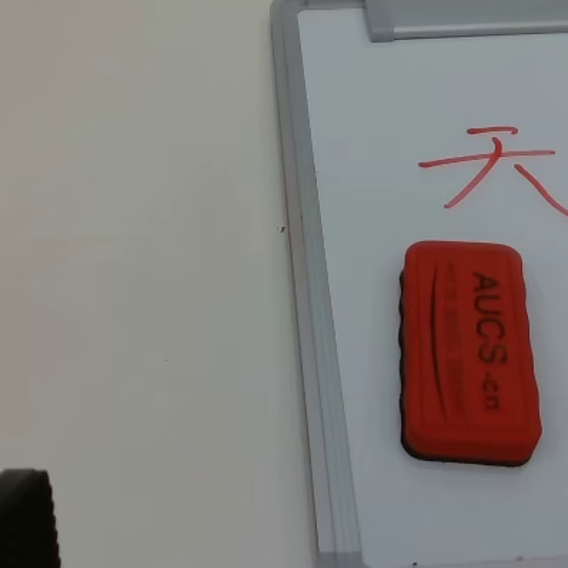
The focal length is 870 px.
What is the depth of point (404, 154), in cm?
50.6
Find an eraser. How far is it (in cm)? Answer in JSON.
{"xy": [471, 351], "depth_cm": 39.6}
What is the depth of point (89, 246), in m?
0.459
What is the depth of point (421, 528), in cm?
36.8
